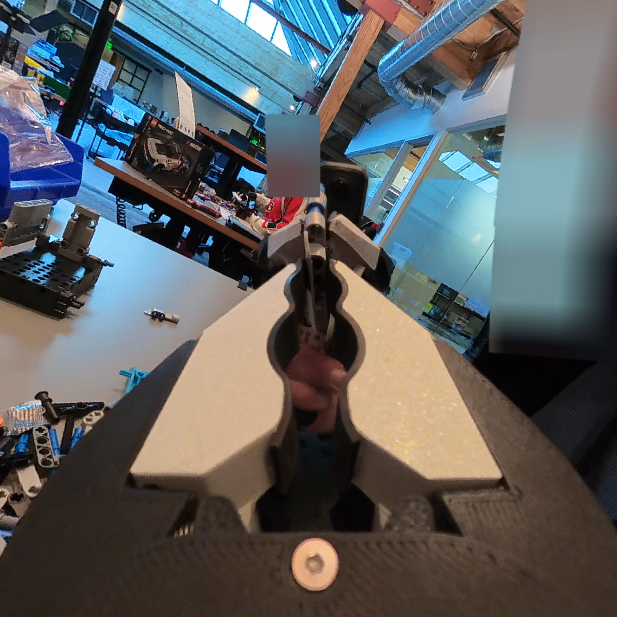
1. What's the as-the-crow-flies distance from the spot at (279,236) to the spot at (293,607)? Report lengths in centimeters. Return JSON.
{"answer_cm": 16.3}
2. Which is further into the scene, the spot at (293,607) or the spot at (392,10)? Return JSON.
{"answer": "spot at (392,10)"}
3. Find the distance between the spot at (246,418) and the camera. Report lengths in centimeters. Return JSON.
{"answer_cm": 7.4}
4. Estimate the true distance between the spot at (167,181) and the spot at (246,418). Report lengths in centimeters. Return JSON.
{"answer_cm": 187.5}
5. Which would the camera see as farther away: the spot at (167,181) or the spot at (106,234)? Return JSON.
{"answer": "spot at (167,181)"}
6. Which of the spot at (455,252) and the spot at (279,236) is the camera farther from? Return JSON.
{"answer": "spot at (455,252)"}
7. Distance from the spot at (392,10) to the spot at (106,234)? Report lengths in centimeters. Return JSON.
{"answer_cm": 433.6}
